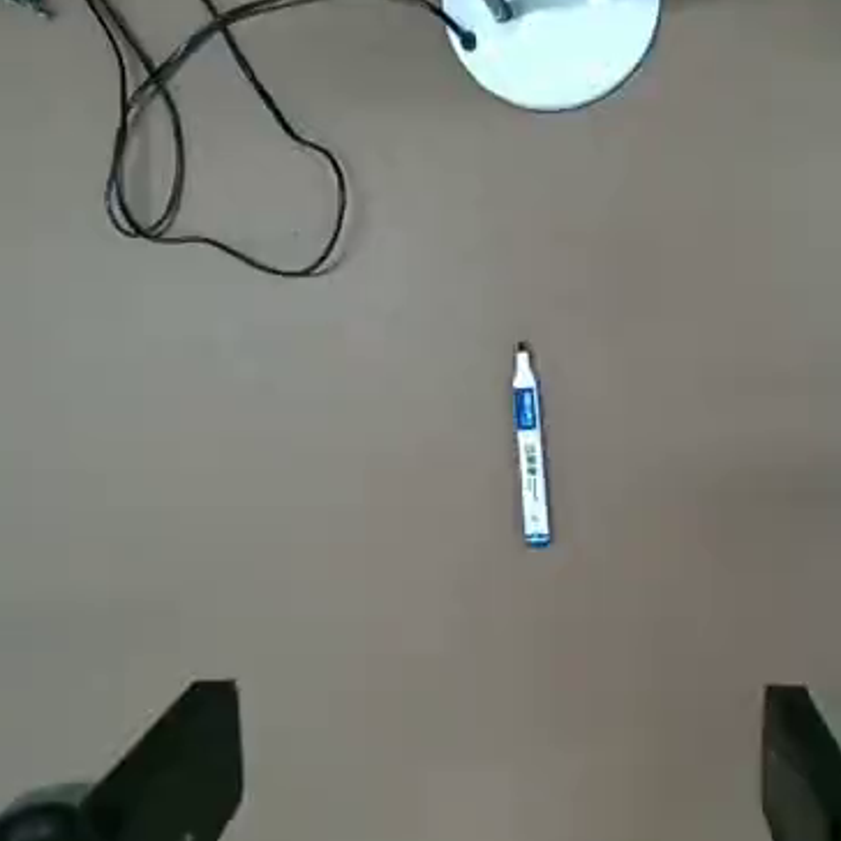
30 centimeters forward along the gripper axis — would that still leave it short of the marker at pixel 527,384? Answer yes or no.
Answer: Yes
